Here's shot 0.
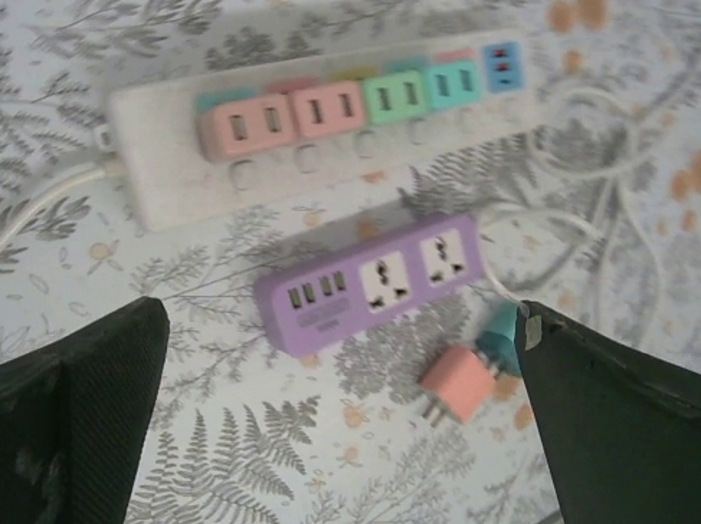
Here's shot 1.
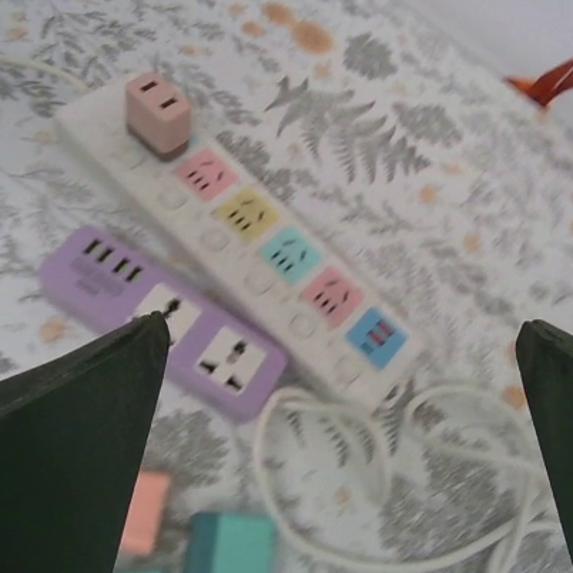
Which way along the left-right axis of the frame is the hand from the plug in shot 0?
left
